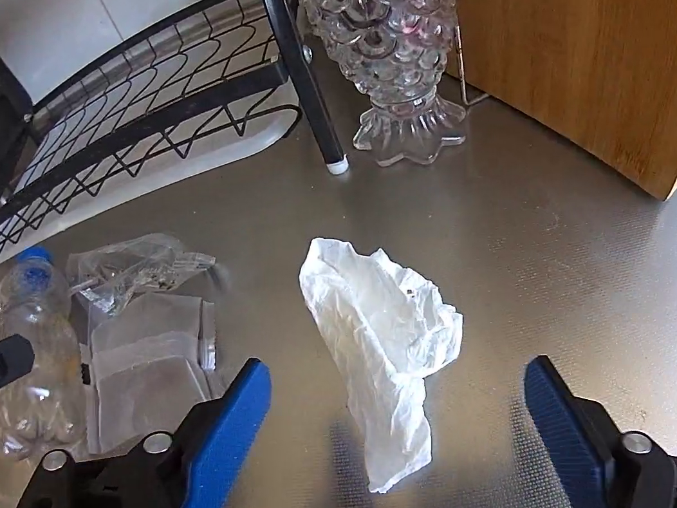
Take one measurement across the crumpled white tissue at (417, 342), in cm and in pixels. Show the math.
Actual size ≈ 5.0 cm
Opposite edges: (337, 369), (463, 327)
Size in pixels = √((463 − 337)² + (369 − 327)²) = 133 px
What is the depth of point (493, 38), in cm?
19.5
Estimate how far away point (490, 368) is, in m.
0.145
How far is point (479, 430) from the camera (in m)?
0.133
